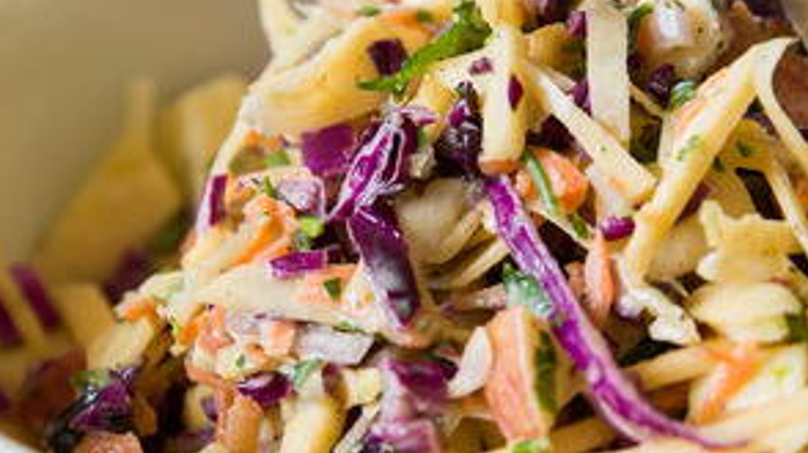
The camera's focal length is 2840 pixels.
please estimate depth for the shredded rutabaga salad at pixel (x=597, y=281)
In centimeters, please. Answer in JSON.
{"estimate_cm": 35.2}

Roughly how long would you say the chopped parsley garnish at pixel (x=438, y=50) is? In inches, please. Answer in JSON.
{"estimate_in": 0.7}

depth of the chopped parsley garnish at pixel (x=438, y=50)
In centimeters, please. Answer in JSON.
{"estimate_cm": 37.2}

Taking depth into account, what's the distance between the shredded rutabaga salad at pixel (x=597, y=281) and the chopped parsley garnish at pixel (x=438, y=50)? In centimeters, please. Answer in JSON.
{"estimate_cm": 4.1}

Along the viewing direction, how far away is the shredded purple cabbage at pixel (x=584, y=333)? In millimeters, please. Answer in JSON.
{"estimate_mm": 346}

